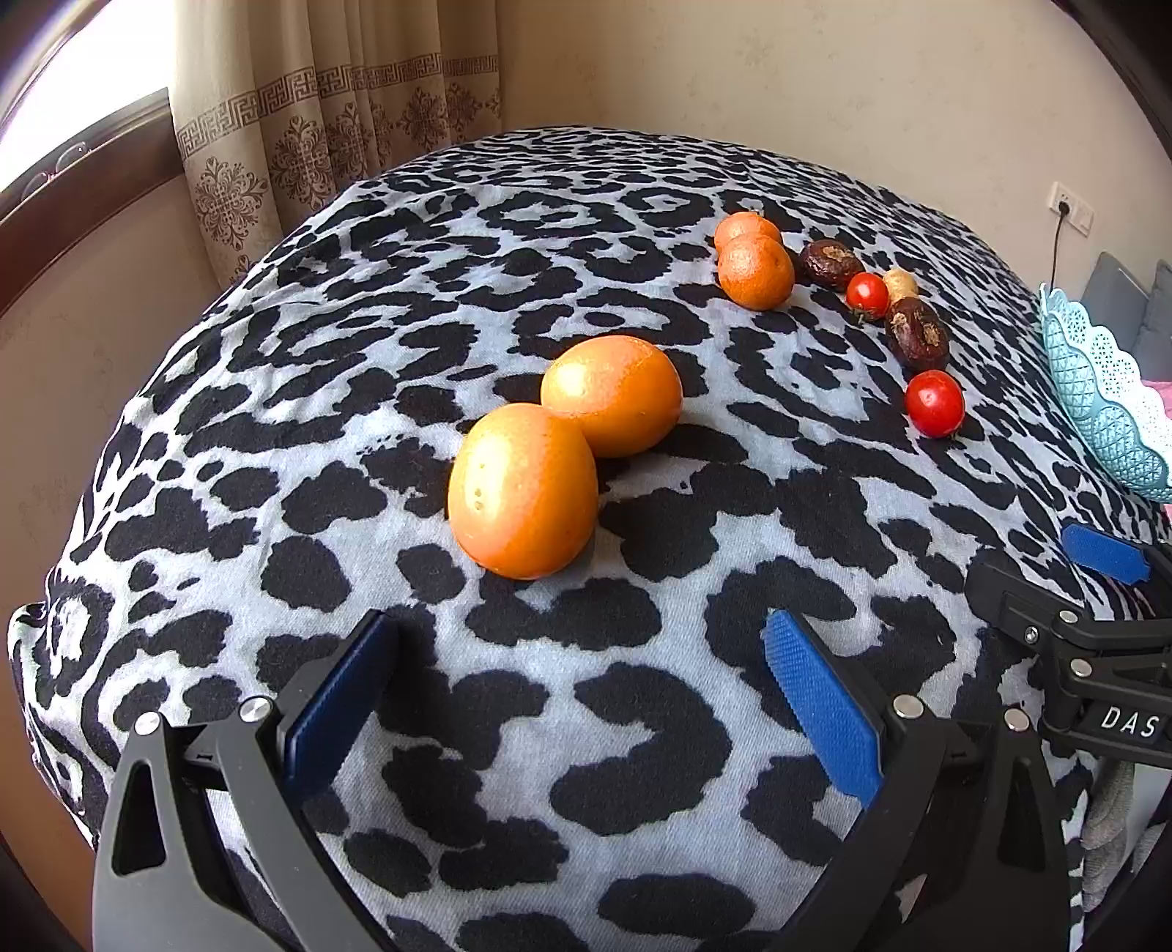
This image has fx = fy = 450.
For the orange fruit at (522, 487), is its width over 0.07 m?
A. No
B. Yes
Answer: A
If I drew a straight line from the orange fruit at (522, 487) to the red tomato at (934, 398), how long would it be?
A. 0.11 m
B. 0.17 m
Answer: B
Say which is more distant from the camera: the red tomato at (934, 398) or the orange fruit at (522, 487).
A. the red tomato
B. the orange fruit
Answer: A
